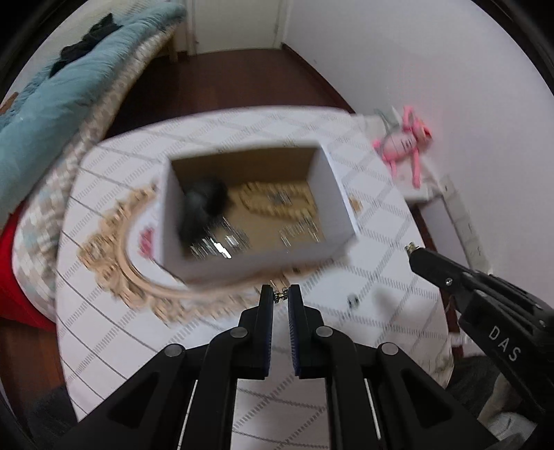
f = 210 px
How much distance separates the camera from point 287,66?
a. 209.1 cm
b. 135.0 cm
b
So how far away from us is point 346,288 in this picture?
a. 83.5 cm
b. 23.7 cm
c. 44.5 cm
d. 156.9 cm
b
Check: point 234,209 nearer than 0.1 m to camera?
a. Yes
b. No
b
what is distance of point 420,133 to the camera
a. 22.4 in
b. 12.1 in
a
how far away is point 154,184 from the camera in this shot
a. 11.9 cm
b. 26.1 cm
b
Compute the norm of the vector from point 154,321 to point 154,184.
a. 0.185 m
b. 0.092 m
a
